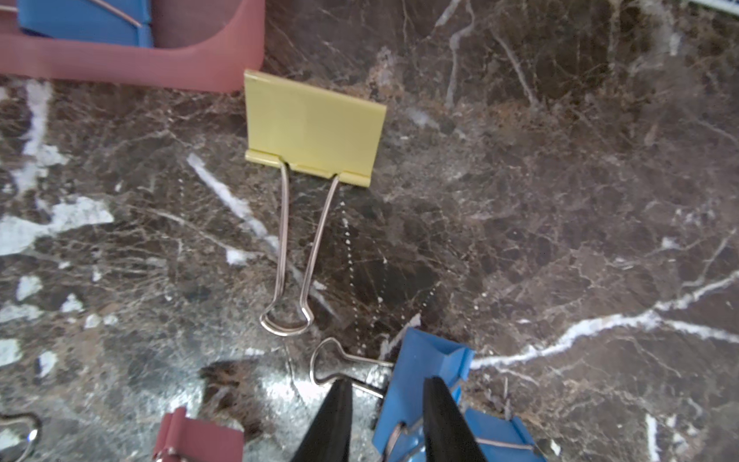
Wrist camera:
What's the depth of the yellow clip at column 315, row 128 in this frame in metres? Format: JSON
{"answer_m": 0.113}

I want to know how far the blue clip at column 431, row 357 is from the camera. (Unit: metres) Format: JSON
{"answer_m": 0.116}

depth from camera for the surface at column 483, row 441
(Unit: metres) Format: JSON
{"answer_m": 0.128}

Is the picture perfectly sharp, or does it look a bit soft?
A bit soft and slightly blurry

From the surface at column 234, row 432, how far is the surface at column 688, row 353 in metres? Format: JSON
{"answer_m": 0.240}

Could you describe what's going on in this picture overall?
Several binder clips in yellow, blue and red lie on a dark brown marbled surface with white veins. A pink container with something blue inside sits at the top left. Two dark gripper fingers reach in from the bottom edge, close to the blue clips.

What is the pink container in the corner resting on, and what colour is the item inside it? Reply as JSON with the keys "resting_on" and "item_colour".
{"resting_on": "dark marbled surface", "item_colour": "blue"}

